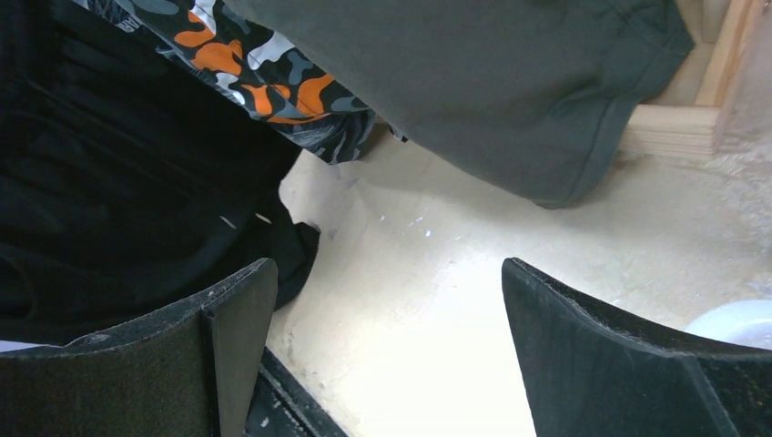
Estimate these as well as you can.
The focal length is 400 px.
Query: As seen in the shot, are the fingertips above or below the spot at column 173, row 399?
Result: above
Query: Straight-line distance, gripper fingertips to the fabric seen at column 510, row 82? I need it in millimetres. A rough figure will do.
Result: approximately 178mm
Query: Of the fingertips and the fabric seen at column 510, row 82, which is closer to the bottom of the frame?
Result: the fingertips
